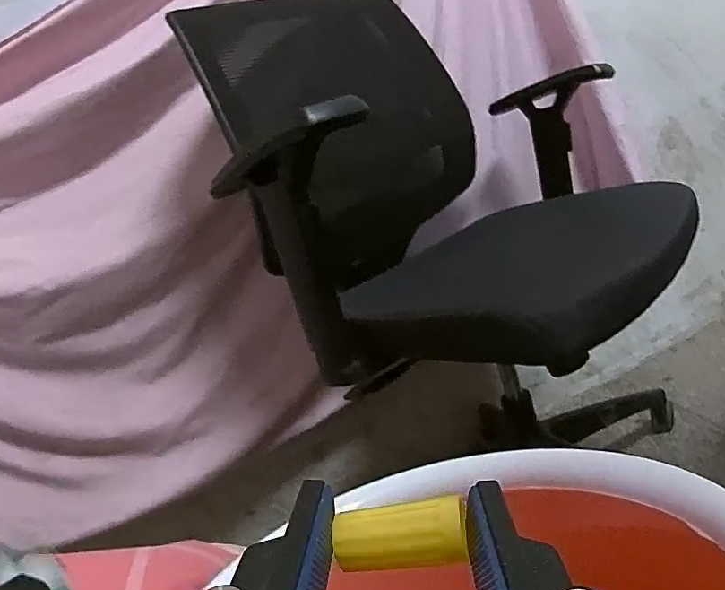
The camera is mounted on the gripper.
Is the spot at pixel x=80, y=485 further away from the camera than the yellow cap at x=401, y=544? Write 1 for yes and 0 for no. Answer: 1
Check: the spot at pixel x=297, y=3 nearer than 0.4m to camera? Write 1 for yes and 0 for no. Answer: 0
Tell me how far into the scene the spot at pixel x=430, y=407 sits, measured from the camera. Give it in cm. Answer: Looks like 113.1cm.
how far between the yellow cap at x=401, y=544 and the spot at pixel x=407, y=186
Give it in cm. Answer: About 83.2cm apart.
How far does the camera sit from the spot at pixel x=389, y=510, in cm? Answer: It's roughly 11.5cm from the lens.
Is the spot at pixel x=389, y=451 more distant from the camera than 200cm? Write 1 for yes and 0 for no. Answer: 0
